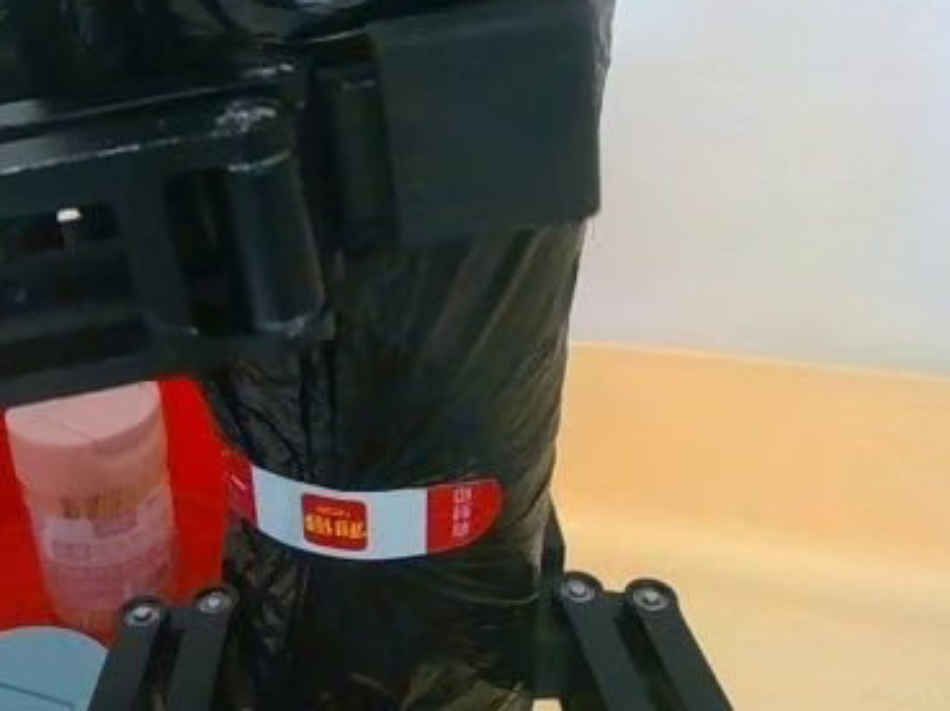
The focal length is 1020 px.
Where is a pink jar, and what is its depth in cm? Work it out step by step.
Location: (91, 454)
Edge pixels: (34, 529), (170, 502)
Size in pixels = sqrt((170 - 34)^2 + (529 - 502)^2) = 139 px
Real size ≈ 4.4 cm
Depth = focal length * real size / size in pixels = 1020 * 4.4 / 139 = 32.3 cm
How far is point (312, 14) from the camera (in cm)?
8.4
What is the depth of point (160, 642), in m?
0.144
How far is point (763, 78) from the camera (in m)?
0.369
